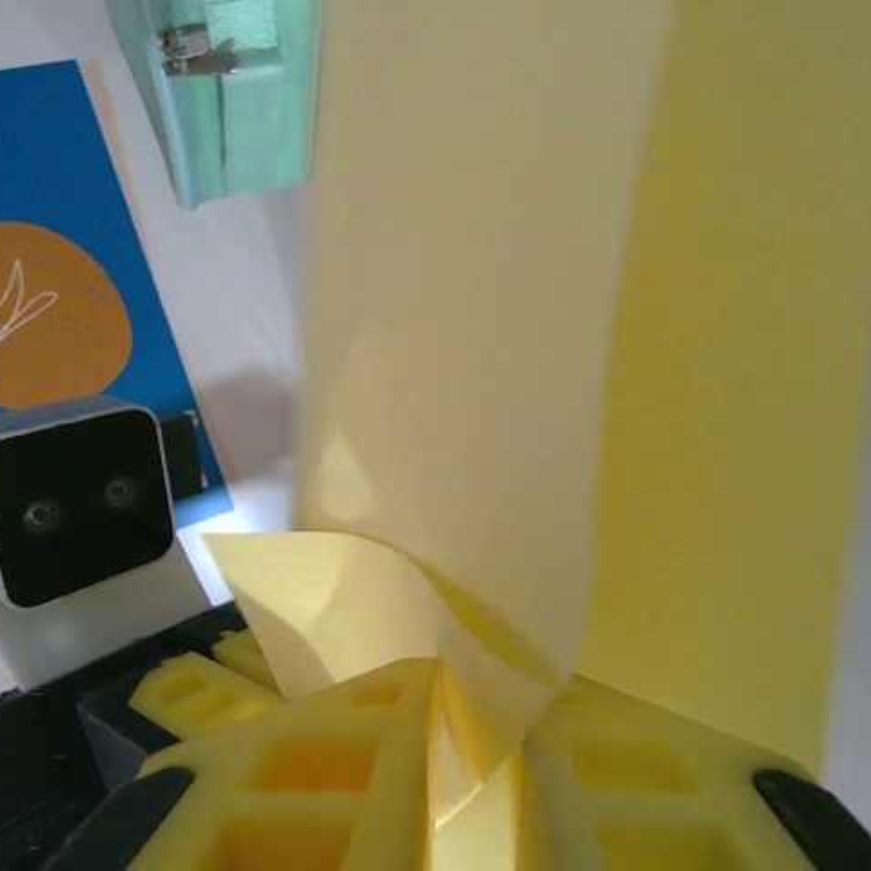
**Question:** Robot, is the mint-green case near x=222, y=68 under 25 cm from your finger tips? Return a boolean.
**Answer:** false

